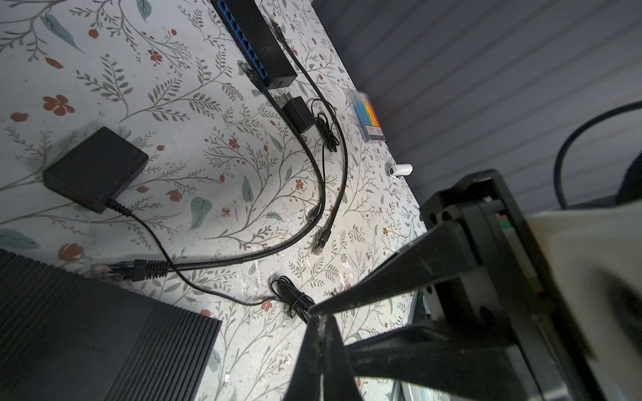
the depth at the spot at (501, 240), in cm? Roughly 9.3 cm from the viewpoint.
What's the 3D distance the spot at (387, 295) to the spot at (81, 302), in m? Just about 0.176 m.
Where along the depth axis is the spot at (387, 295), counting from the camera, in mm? Estimated at 100 mm.
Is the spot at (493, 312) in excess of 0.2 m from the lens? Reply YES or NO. NO
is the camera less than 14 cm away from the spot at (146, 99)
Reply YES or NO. NO
